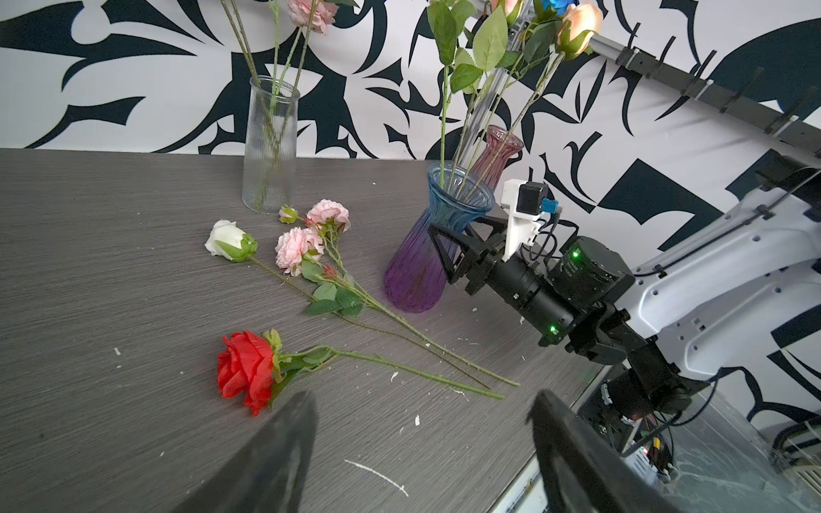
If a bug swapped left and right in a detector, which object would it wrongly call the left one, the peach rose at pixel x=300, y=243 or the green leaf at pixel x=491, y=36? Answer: The green leaf
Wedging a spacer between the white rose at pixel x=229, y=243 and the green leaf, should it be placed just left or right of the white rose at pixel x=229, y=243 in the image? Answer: Right
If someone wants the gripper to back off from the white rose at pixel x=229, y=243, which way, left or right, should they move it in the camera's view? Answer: Right
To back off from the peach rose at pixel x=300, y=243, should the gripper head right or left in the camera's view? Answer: Right
